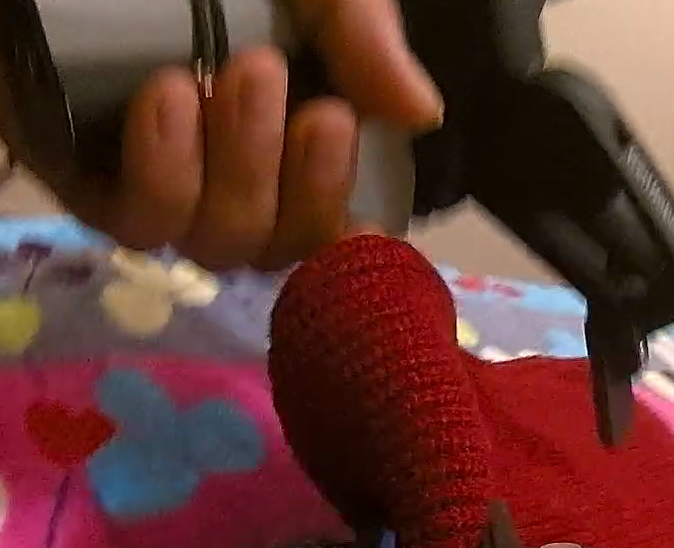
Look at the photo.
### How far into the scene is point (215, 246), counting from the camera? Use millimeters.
180 mm.

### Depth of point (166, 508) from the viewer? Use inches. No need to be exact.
9 in.

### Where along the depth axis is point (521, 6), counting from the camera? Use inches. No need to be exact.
8 in.

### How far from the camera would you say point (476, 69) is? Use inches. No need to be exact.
8 in.

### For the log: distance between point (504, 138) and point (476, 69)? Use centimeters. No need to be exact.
2 cm.

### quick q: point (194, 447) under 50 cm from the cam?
Yes.

